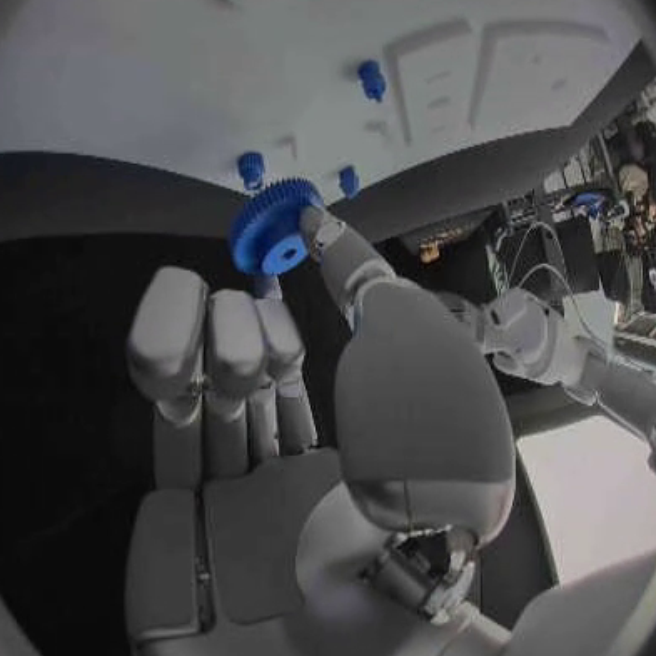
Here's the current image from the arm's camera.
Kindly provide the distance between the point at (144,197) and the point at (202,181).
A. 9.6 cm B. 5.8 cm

B

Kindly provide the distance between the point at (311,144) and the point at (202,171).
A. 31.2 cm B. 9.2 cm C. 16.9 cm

B

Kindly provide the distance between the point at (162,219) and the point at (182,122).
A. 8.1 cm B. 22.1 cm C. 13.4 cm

C

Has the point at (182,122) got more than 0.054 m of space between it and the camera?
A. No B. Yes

B

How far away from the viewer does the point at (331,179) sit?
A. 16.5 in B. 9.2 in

B

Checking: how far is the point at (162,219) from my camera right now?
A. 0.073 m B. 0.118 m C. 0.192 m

C

